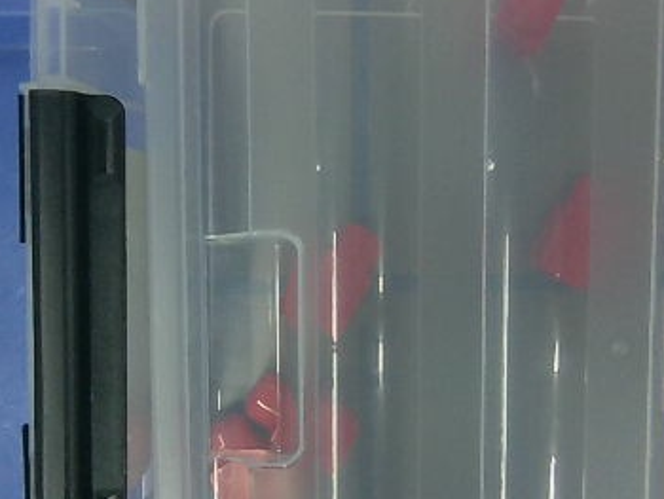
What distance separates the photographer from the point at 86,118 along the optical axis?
31.0cm

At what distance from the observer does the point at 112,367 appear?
318 mm

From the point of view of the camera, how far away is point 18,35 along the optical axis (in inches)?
18.08

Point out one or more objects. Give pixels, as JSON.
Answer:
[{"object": "lid", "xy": [547, 238]}]

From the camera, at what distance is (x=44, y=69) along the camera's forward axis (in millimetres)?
305

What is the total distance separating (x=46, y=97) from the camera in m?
0.303

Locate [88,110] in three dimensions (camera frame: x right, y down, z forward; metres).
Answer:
(-0.086, -0.048, 0.310)

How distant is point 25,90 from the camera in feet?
1.016

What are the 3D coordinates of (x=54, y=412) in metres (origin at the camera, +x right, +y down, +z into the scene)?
(-0.099, 0.058, 0.309)

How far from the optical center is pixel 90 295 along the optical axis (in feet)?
1.032

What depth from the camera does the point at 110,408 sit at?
31.8 centimetres
